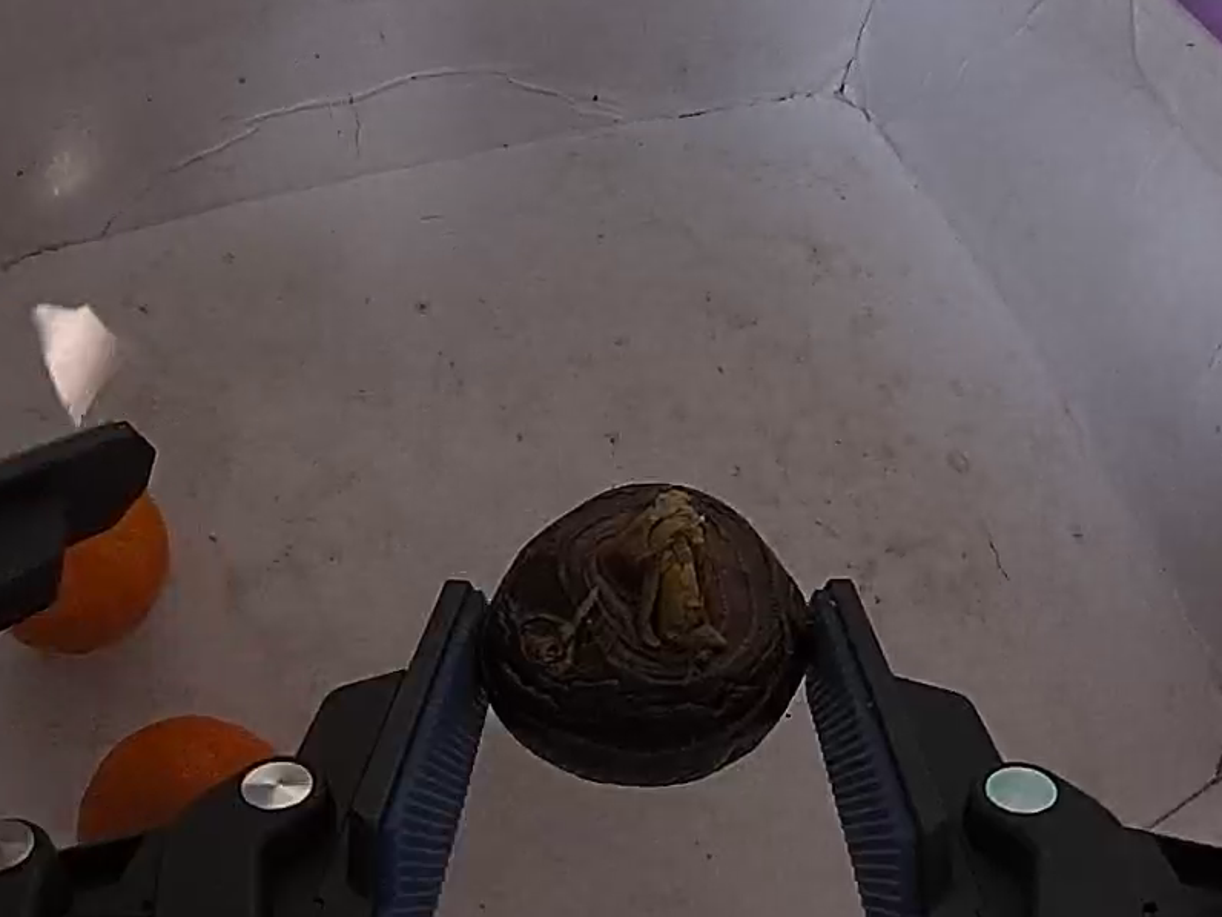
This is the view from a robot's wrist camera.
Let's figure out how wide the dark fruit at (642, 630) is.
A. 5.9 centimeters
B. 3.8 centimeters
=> B.
